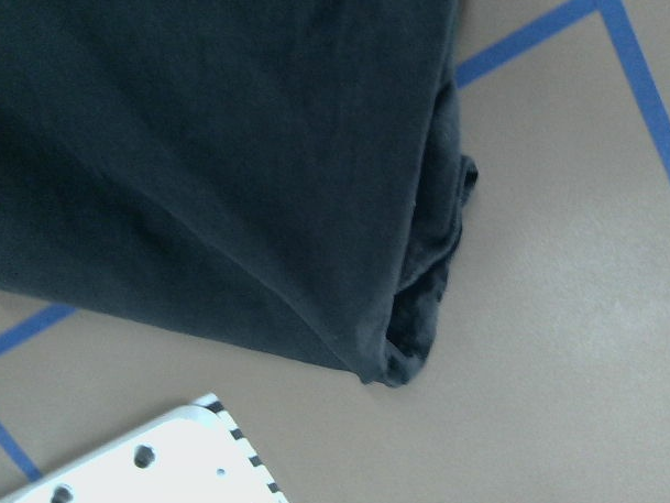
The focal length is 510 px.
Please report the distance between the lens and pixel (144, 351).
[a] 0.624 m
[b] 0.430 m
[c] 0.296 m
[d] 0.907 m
c
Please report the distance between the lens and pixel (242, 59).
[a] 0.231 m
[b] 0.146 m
a
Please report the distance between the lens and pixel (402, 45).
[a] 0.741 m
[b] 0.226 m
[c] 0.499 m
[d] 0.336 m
b
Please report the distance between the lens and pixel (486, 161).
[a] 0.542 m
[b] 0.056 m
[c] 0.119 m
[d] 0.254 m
d
